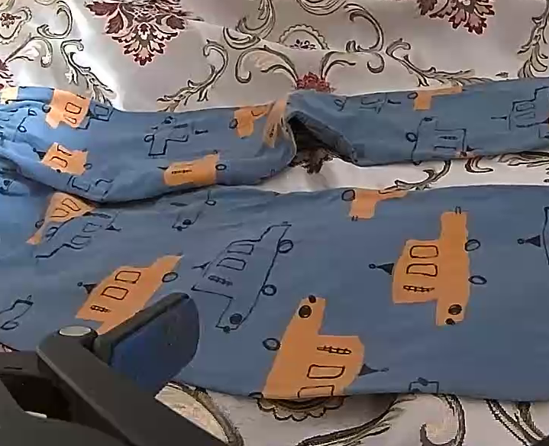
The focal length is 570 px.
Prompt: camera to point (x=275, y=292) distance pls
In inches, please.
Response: Estimated at 12.1 inches.

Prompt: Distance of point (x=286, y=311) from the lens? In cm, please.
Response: Point (x=286, y=311) sits about 29.0 centimetres away.

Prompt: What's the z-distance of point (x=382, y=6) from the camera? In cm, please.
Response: Looks like 60.8 centimetres.

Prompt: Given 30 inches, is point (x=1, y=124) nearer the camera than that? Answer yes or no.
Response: Yes.

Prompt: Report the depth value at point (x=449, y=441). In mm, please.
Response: About 205 millimetres.

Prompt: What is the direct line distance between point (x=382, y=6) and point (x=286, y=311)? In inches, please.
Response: Estimated: 17.5 inches.

